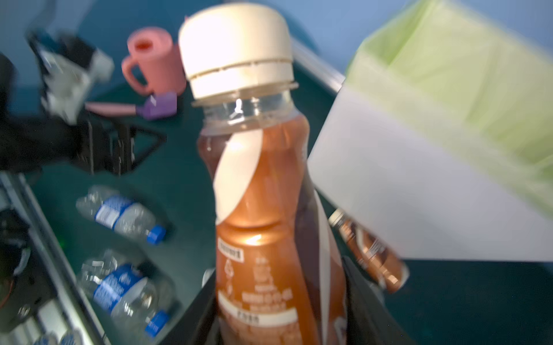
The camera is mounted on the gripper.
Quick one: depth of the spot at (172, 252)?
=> around 37.9 cm
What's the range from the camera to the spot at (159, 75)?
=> around 47.6 cm
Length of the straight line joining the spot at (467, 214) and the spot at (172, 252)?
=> around 46.5 cm
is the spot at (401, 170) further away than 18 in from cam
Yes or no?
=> no
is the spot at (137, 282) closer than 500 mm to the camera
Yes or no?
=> yes
